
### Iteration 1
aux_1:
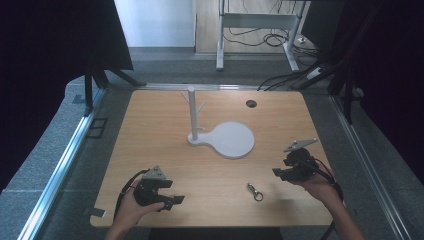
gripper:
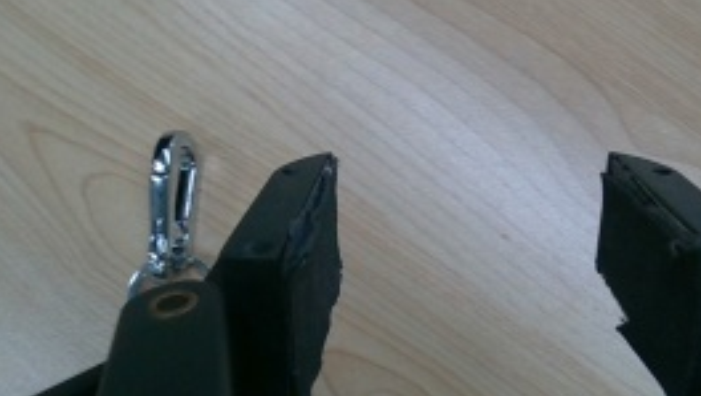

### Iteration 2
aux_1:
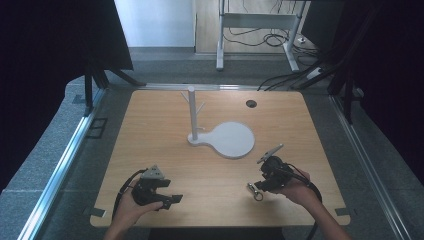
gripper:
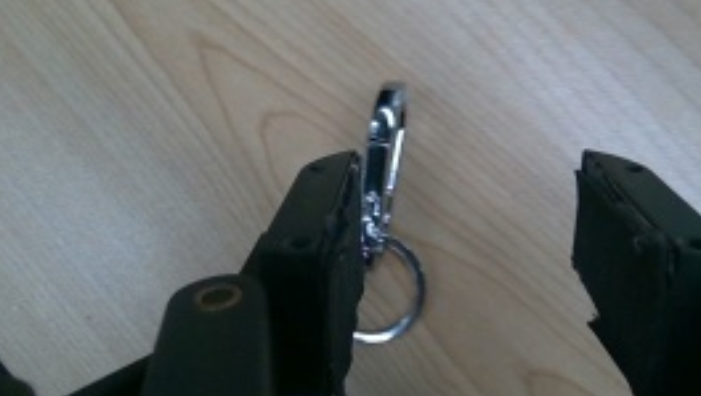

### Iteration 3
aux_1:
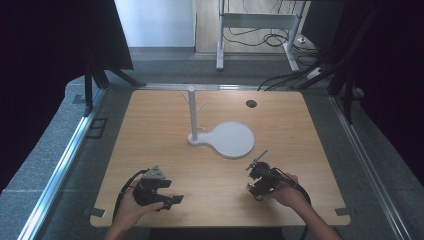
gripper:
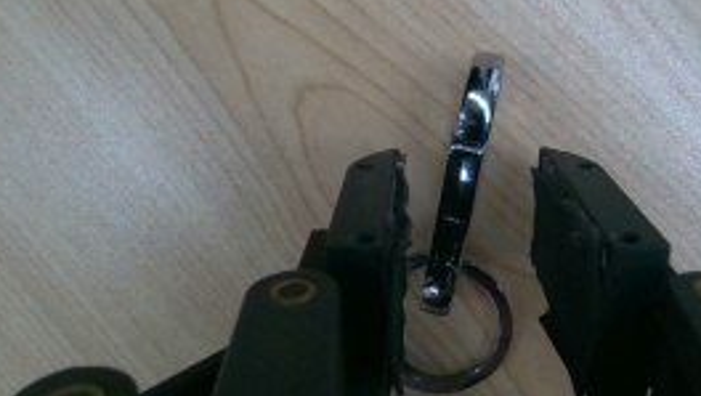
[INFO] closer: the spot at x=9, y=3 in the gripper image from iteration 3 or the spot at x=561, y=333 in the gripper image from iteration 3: spot at x=561, y=333 in the gripper image from iteration 3
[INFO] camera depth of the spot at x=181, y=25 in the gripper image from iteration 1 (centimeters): 21.6
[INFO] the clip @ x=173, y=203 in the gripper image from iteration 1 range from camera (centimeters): 18.8
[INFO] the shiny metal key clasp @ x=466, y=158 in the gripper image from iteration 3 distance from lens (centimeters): 9.4
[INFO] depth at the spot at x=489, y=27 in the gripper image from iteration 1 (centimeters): 20.4
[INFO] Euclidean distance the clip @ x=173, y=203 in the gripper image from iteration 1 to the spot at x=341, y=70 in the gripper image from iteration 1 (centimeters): 7.2
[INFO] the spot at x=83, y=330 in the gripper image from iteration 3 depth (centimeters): 13.3
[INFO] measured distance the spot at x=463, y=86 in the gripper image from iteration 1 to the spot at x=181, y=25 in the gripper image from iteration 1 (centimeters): 10.5
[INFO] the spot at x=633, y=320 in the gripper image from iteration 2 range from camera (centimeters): 7.7
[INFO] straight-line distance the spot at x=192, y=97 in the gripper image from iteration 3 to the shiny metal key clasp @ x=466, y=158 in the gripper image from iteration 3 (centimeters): 6.1
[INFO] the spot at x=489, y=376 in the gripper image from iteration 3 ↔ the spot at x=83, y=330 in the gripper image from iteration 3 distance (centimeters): 8.7
